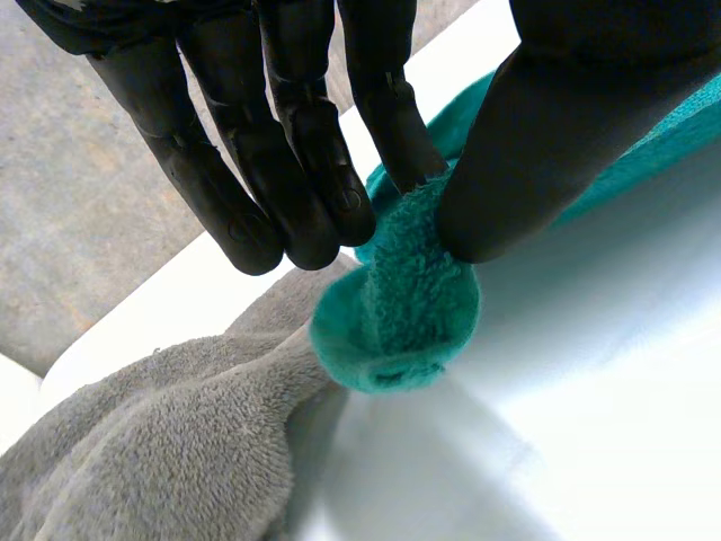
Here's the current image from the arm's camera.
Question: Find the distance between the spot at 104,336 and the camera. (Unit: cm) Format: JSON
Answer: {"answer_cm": 54}

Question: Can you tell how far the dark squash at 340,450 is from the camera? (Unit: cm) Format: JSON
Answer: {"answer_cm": null}

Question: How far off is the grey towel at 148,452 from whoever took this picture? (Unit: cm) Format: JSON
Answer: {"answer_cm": 19}

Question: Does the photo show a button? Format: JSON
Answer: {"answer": false}

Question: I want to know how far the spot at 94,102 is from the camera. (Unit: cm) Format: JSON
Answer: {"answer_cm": 51}

